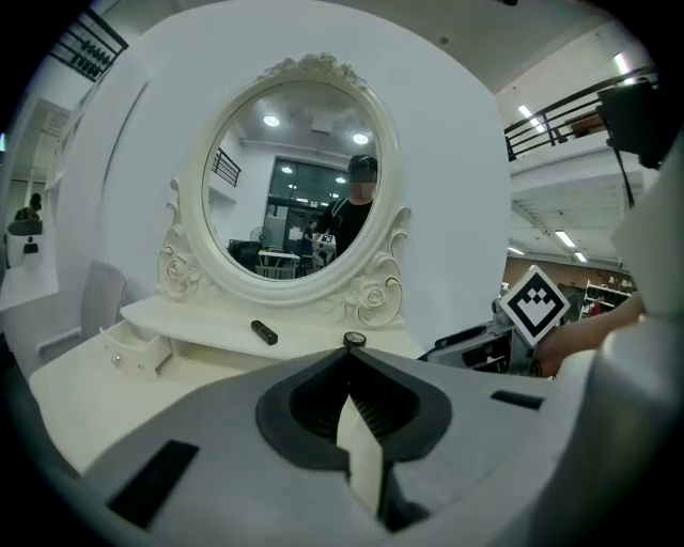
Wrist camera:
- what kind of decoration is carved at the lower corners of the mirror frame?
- roses and curling scrolls
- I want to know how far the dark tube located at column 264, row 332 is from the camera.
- 288 millimeters
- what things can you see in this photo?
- there's an oval mirror in an ornate frame, a cream dressing table with an open drawer, a small dark tube, a little round item, a chair and a black and white marker.
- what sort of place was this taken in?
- it's a big indoor space with white walls, ceiling lights and a railed upper level.
